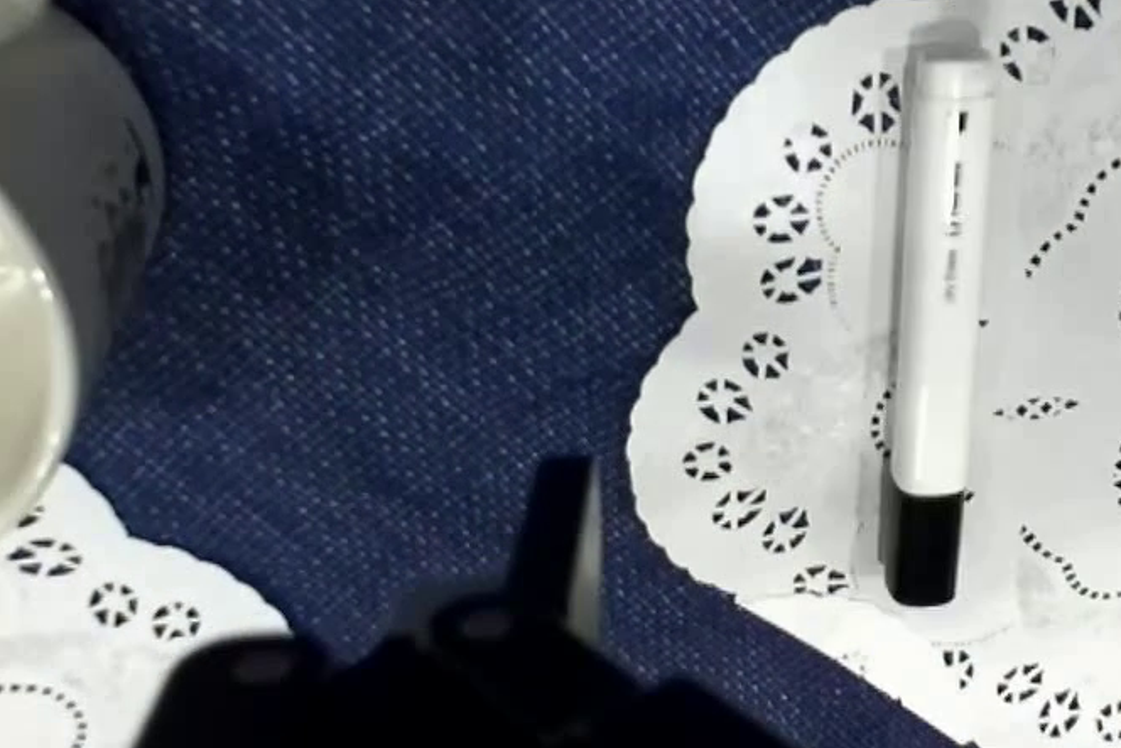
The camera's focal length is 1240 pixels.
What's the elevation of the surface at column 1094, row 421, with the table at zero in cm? 0.0
